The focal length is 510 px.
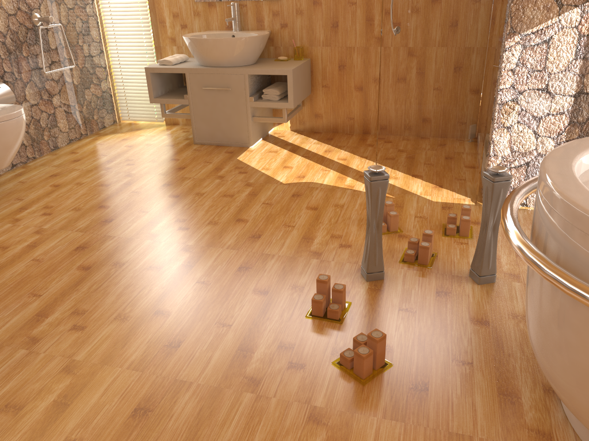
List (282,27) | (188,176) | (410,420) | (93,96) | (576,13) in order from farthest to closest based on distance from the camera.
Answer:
(93,96) > (282,27) > (188,176) > (576,13) > (410,420)

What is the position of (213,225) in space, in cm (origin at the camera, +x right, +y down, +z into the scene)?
(-41, 3, 261)

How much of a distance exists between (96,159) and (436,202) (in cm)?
238

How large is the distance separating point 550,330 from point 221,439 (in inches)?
35.4

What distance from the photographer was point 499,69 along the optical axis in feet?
7.95

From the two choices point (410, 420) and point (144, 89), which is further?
point (144, 89)

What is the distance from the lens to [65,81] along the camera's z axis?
3.88 metres

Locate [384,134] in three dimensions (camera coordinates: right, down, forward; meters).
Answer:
(0.57, -0.55, 3.23)

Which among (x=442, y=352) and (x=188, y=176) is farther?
(x=188, y=176)

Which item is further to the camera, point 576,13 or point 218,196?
point 218,196

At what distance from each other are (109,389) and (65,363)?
0.74 ft

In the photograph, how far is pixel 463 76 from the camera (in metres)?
3.46

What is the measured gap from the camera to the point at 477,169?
2808 millimetres

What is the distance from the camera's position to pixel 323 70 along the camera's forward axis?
3.90 metres

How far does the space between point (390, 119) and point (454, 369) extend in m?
1.95

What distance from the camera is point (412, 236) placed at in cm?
244

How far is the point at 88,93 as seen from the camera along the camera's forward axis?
415 centimetres

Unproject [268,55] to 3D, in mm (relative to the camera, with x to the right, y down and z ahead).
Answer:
(-204, -1286, 3968)

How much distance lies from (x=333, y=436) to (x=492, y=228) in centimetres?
103

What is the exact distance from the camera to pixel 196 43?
3.57m

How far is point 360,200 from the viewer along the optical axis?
9.32 feet

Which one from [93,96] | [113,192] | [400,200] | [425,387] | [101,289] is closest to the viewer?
[425,387]

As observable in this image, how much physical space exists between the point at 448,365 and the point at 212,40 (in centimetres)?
273
